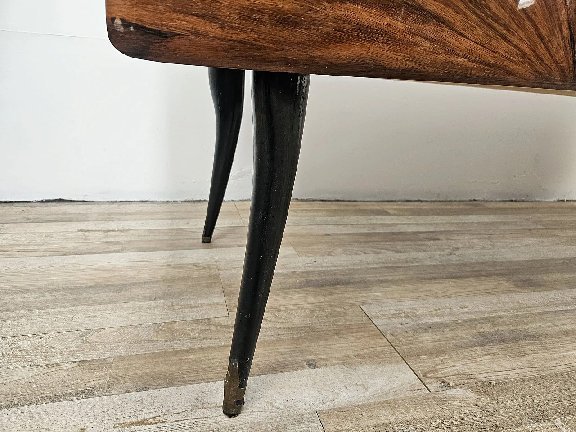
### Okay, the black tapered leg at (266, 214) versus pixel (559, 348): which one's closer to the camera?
The black tapered leg at (266, 214).

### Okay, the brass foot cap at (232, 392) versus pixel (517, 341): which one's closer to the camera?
The brass foot cap at (232, 392).

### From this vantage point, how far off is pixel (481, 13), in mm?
513 millimetres.

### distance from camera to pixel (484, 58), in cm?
53.0 centimetres.

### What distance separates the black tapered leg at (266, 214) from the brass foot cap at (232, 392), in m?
0.234 metres.

